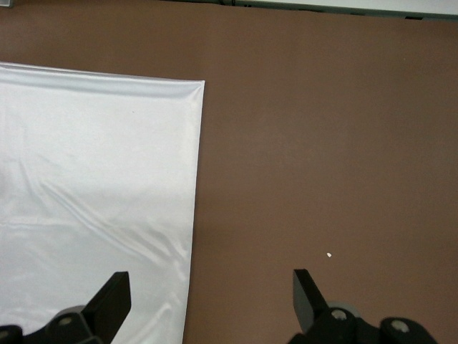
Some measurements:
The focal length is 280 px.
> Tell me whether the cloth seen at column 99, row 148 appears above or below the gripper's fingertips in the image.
Above
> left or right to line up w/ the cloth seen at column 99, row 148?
Left
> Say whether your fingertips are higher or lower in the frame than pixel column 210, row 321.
Higher
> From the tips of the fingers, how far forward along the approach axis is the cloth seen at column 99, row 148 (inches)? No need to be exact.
About 14 in
